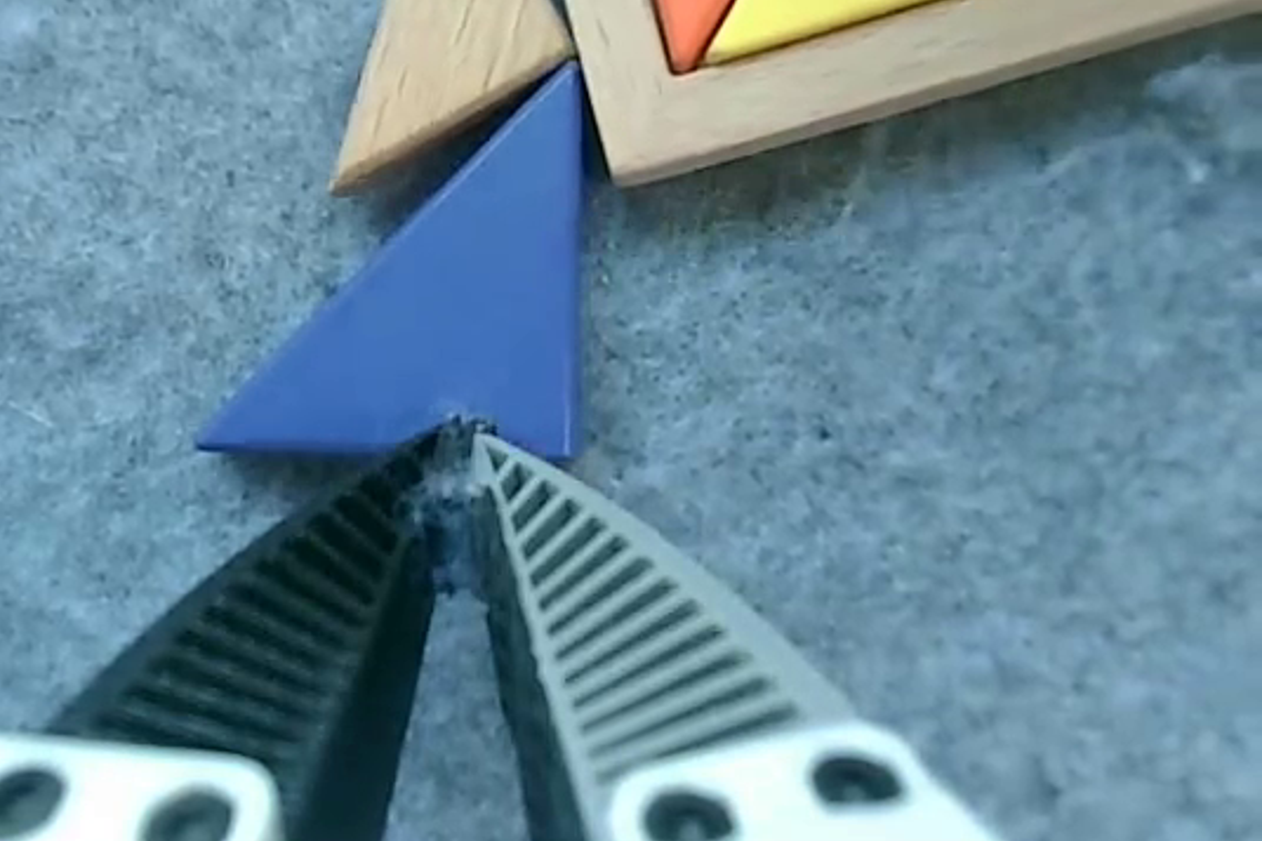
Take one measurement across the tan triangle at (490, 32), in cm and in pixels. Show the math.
Actual size: about 2.3 cm
Edges: (385, 1), (570, 56)
Size in pixels = sqrt((570 - 385)^2 + (56 - 1)^2) = 193 px
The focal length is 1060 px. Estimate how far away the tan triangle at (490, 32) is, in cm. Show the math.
Distance = focal length * actual size / size in pixels = 1060 * 2.3 / 193 = 12.6 cm
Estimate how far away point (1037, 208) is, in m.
0.122
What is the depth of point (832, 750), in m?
0.074
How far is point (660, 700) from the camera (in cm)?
8.2
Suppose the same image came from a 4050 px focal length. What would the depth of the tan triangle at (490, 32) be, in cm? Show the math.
Distance = focal length * actual size / size in pixels = 4050 * 2.3 / 193 = 48.3 cm
